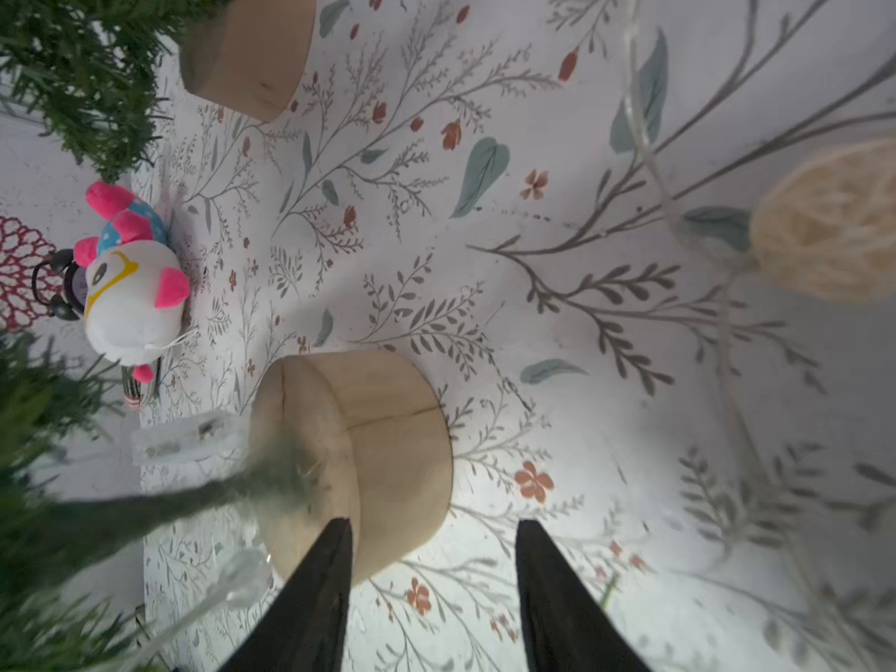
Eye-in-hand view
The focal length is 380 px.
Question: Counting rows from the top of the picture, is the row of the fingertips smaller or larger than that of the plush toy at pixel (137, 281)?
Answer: The row number is larger for the fingertips.

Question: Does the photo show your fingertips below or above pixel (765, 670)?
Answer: The fingertips appear above pixel (765, 670) in the photo.

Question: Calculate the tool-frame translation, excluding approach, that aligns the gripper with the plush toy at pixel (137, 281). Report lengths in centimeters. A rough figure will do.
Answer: The alignment correction needed for the plush toy at pixel (137, 281) in the gripper's frame is 29 cm left and 4 cm down.

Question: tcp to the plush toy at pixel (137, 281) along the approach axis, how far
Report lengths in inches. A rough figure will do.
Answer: Moving straight along its axis, the tool tip reaches the level of the plush toy at pixel (137, 281) after 11 in.

